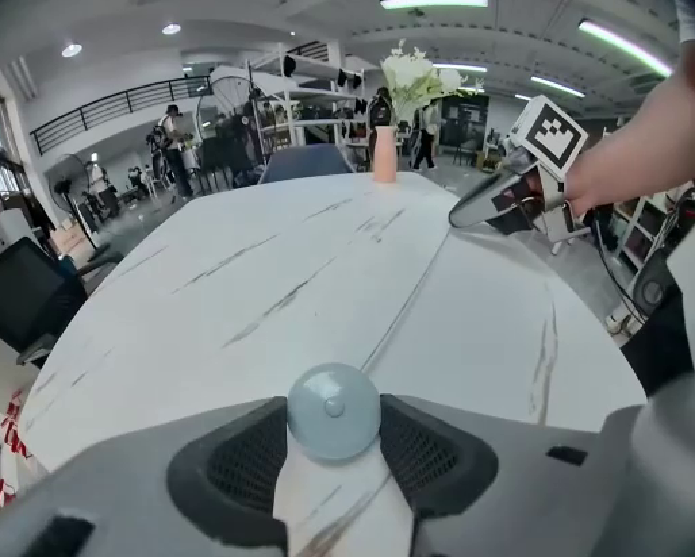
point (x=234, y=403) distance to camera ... 10.4 centimetres
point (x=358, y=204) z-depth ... 36.2 centimetres
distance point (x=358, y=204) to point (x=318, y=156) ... 61.2 centimetres
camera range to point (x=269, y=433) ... 6.7 centimetres
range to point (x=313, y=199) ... 40.2 centimetres
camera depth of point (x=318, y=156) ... 81.0 centimetres
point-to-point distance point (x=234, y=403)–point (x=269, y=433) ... 5.7 centimetres
